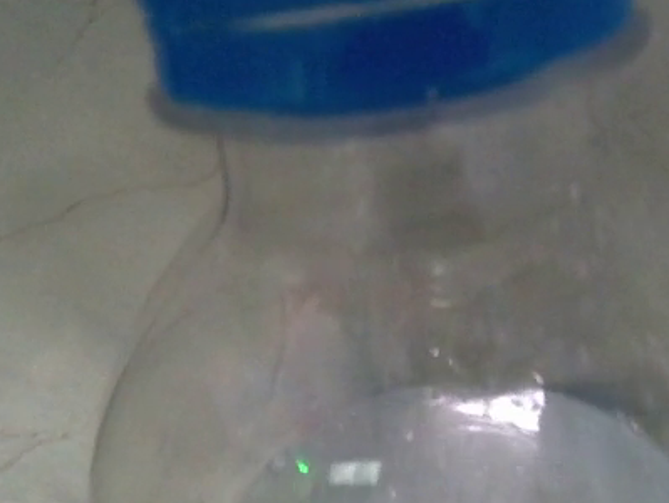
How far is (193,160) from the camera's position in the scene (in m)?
0.082

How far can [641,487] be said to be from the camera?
7.3cm

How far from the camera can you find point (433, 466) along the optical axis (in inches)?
3.03

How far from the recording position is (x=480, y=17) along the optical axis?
63 millimetres

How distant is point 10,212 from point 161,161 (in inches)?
1.07

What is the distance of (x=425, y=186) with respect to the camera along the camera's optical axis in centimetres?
7.6

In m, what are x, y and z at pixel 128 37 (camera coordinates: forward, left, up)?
(0.075, 0.022, 0.023)

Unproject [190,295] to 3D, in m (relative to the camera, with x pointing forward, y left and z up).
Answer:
(0.094, 0.020, -0.006)

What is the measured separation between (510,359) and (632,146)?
0.029 meters

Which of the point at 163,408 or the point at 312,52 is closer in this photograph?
the point at 312,52

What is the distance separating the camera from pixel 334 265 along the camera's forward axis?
83 mm

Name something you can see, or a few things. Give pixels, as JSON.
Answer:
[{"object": "clear bottle", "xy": [436, 465]}]

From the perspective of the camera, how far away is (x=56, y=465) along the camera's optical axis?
0.139 metres

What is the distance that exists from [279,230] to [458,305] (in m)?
0.024

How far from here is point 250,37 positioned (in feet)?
0.228

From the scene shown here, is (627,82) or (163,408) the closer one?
(627,82)
